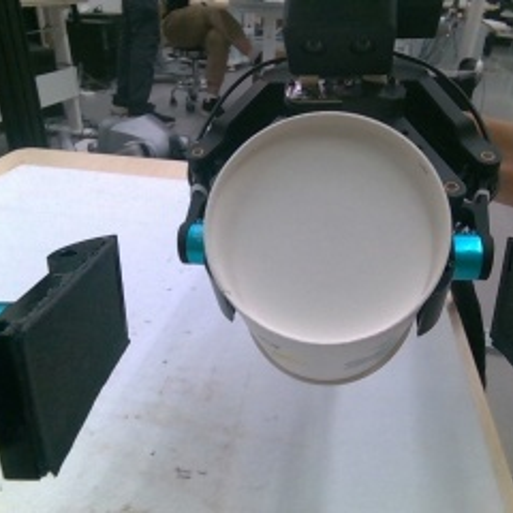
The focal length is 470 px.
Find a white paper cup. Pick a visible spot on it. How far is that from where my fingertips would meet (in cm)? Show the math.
Where the fingertips would meet: pixel (306, 287), depth ≈ 11.4 cm
White paper cup: pixel (328, 229), depth ≈ 12.9 cm
Forward = object depth - fingertip depth = 12.9 - 11.4 = 1.5 cm
Right of the fingertips ≈ 0.7 cm
Down from the fingertips ≈ -1.5 cm
Distance = √(forward² + right² + down²) = √(1.5² + 0.7² + (-1.5)²) = 2.2 cm
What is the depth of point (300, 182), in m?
0.12
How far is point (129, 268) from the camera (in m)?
0.41
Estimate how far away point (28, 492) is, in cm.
22.6
